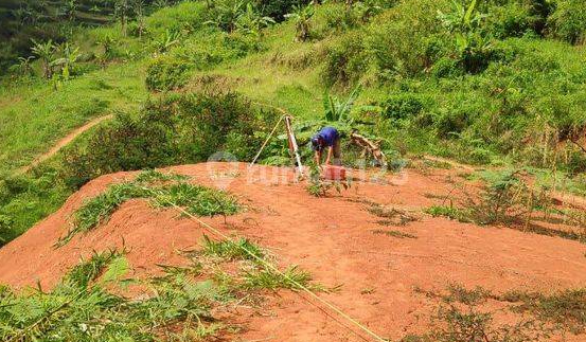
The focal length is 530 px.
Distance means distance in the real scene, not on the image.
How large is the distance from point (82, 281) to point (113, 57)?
125ft

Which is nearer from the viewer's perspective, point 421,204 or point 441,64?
point 421,204

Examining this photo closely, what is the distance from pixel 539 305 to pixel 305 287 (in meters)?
1.78

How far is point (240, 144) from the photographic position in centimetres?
1112

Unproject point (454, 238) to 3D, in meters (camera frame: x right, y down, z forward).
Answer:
(1.76, 0.74, 5.79)

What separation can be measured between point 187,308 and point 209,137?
27.1ft

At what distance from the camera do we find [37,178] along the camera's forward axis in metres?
13.5

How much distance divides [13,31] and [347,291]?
54092 mm

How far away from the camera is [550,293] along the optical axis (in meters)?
4.31

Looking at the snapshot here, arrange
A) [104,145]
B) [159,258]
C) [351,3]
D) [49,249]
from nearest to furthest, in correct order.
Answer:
1. [159,258]
2. [49,249]
3. [104,145]
4. [351,3]

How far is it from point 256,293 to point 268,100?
44.0 ft

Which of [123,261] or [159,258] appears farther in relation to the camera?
[159,258]

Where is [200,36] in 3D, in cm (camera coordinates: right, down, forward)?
(-547, -799, 3187)

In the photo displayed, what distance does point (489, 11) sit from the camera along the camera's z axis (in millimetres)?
16193

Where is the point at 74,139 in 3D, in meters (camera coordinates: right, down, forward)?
(-6.65, -0.97, 16.47)

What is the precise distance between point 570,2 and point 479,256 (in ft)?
40.2

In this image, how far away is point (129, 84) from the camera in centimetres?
2601

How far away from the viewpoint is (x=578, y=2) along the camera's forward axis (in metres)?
14.4

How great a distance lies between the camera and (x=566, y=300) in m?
4.18

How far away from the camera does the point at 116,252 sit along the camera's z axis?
5.28 m

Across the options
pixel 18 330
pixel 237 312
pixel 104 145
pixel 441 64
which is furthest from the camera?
pixel 441 64

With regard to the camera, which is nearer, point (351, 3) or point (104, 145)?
point (104, 145)

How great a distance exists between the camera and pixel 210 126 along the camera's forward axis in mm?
11828
